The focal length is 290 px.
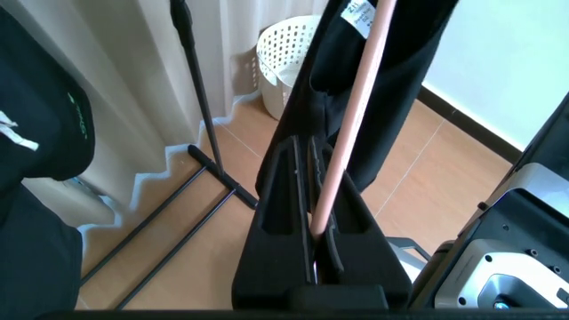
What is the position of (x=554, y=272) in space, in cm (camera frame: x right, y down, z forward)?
(31.2, 12.9, 32.7)

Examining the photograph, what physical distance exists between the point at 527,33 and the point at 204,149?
132.6 centimetres

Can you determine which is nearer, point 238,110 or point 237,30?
point 237,30

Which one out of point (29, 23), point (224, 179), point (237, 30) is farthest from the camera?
point (224, 179)

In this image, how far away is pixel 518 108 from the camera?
1.221m

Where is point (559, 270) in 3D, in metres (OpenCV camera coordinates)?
(0.318, 0.127, 0.327)

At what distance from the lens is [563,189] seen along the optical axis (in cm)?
35.2

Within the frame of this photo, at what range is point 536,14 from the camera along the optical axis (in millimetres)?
981

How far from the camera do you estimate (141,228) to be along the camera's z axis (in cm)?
113.6

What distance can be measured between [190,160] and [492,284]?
3.824 feet

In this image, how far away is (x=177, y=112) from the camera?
1034 mm

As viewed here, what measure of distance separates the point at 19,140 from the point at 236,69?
2.813ft

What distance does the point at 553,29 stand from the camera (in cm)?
97.4

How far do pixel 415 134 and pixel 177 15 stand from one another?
127.0 centimetres

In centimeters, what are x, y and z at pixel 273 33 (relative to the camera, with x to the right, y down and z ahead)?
(-3.3, -52.0, 118.5)

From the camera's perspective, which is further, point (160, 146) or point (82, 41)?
point (160, 146)

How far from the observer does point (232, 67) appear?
3.675 feet

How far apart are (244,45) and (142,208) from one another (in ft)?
2.509

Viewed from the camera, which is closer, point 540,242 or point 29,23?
point 540,242

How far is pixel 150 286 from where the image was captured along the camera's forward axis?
3.466 ft

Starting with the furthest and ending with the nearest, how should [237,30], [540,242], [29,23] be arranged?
[237,30], [29,23], [540,242]

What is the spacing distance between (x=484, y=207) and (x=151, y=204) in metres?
1.151

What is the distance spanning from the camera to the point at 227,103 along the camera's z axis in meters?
1.298
